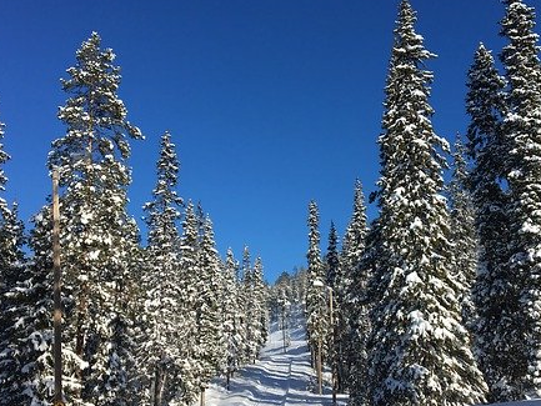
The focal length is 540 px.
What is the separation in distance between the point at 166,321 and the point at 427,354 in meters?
19.9

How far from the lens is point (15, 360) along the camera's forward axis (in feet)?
87.5

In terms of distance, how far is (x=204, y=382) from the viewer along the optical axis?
184 ft

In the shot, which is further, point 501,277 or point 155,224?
point 155,224

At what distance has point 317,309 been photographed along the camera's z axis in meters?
65.0

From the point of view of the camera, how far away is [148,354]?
3602 cm

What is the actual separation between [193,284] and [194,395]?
40.6 feet

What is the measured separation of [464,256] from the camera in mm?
38826

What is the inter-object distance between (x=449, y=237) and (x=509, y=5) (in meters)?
12.5

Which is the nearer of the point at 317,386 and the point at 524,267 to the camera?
the point at 524,267

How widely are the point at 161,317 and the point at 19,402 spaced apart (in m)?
11.8

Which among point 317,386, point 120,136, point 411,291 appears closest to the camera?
point 411,291

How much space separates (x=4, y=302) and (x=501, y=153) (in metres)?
27.0

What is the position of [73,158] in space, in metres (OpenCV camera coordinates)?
(-9.54, -2.15, 26.28)

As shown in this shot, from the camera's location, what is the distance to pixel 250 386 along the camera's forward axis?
77308mm

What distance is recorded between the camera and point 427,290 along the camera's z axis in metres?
23.7

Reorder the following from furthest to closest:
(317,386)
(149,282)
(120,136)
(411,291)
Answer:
(317,386), (149,282), (120,136), (411,291)

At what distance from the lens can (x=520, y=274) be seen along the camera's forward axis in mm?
23597

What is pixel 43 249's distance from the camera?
27.2 metres

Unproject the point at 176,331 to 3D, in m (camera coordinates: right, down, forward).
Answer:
(-6.69, 9.22, 38.04)

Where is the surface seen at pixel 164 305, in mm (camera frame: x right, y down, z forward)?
(-7318, 7093, 36842)

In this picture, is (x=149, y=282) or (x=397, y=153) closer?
(x=397, y=153)

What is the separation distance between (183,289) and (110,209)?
18.9 metres
